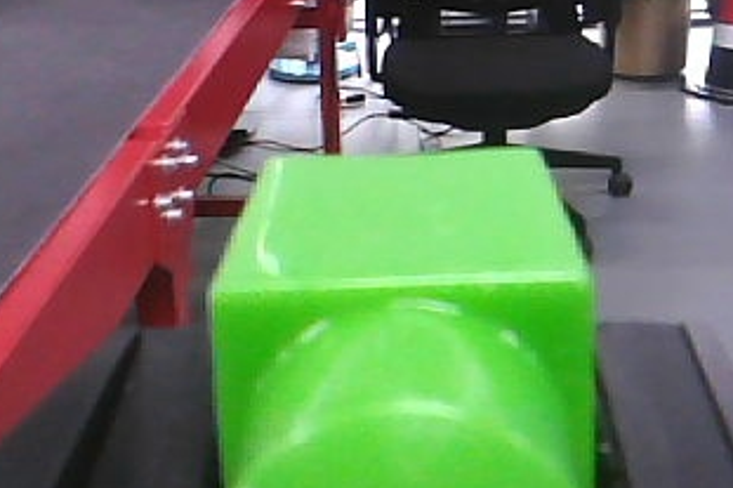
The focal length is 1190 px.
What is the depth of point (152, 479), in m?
0.093
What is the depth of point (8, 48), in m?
1.378
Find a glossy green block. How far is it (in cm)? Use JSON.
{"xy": [404, 300], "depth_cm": 9.1}
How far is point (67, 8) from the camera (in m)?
1.561
